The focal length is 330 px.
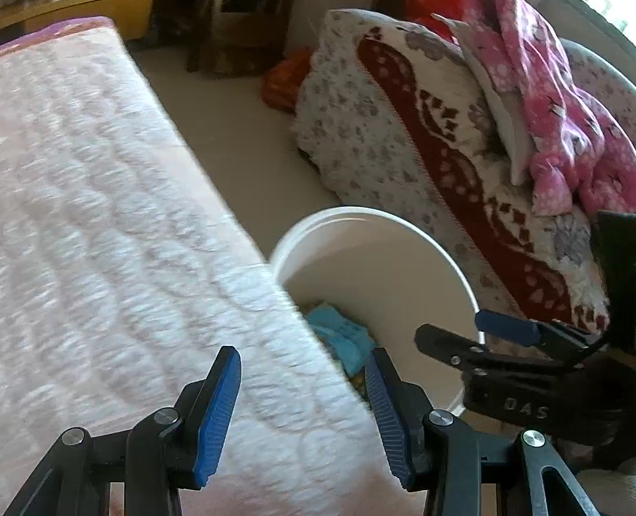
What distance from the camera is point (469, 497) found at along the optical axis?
0.047m

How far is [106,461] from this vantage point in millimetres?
56

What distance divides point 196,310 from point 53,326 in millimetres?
86

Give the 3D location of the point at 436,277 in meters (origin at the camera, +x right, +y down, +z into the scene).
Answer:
(0.157, 0.023, 0.410)

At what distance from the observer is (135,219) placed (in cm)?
18.5

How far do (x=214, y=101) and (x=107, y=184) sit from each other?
1.048m

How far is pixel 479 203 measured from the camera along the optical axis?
1.748ft

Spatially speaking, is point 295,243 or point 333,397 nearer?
point 333,397

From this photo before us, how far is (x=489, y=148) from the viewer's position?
56.5cm

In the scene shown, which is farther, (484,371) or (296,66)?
(296,66)

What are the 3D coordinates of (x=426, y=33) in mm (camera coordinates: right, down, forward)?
(251, -515, 582)

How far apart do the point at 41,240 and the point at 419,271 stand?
41.8 centimetres

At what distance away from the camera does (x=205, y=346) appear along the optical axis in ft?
0.519

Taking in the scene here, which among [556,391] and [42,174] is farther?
[42,174]

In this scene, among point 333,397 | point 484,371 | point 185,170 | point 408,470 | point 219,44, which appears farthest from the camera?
point 219,44

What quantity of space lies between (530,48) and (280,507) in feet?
2.503

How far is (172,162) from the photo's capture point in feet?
0.738

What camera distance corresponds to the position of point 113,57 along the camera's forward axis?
0.302 metres

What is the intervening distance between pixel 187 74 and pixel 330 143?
0.792 m

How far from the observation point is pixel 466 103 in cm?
54.2

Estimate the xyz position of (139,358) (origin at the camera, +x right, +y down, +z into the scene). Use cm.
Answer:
(-9.0, 5.0, 14.2)

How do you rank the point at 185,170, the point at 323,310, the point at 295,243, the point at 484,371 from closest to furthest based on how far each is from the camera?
the point at 484,371, the point at 185,170, the point at 295,243, the point at 323,310

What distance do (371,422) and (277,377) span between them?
2.42 inches
